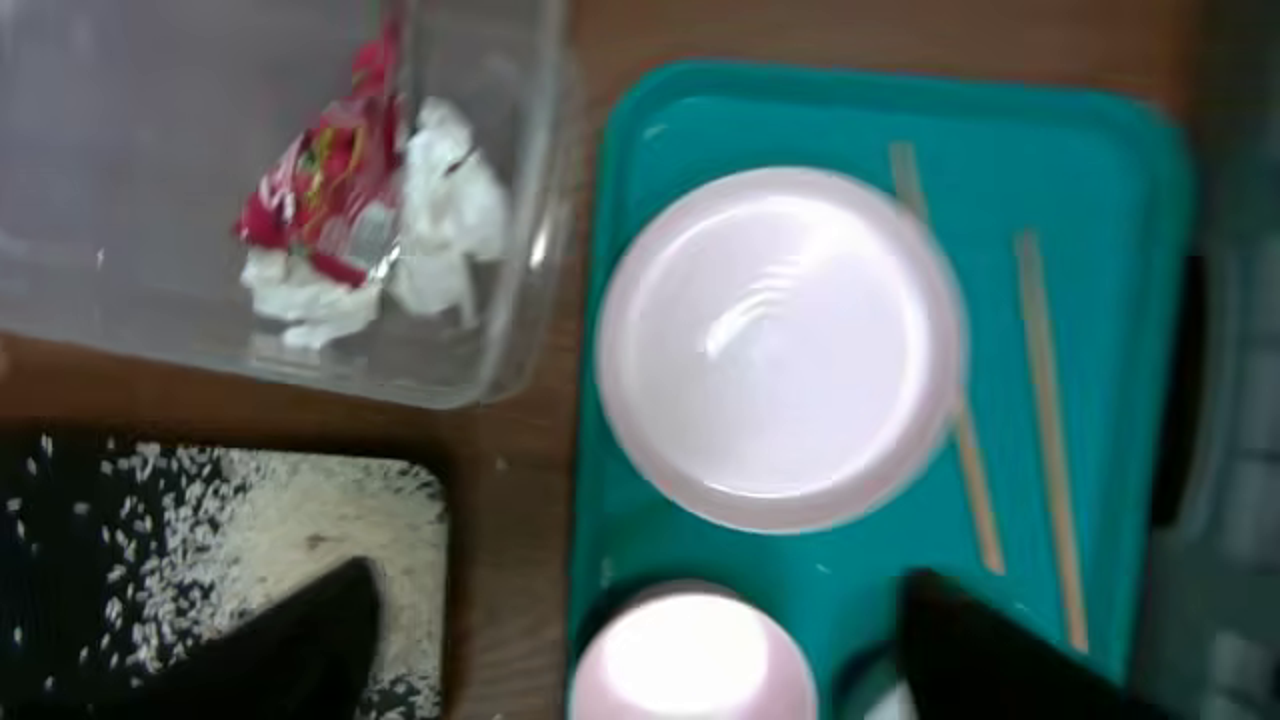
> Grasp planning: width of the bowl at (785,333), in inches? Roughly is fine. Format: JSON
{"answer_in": 7}
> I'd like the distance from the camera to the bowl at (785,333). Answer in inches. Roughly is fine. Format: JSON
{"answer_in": 14}
